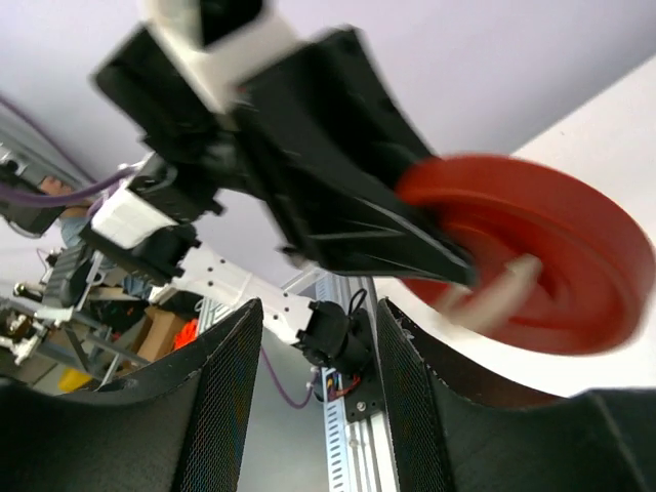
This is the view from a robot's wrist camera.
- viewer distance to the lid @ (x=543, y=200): 128 millimetres
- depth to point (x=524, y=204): 129 millimetres
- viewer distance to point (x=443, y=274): 160 millimetres
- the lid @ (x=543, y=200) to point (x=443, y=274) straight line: 47 millimetres
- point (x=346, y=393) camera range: 647 millimetres
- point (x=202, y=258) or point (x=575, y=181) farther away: point (x=202, y=258)
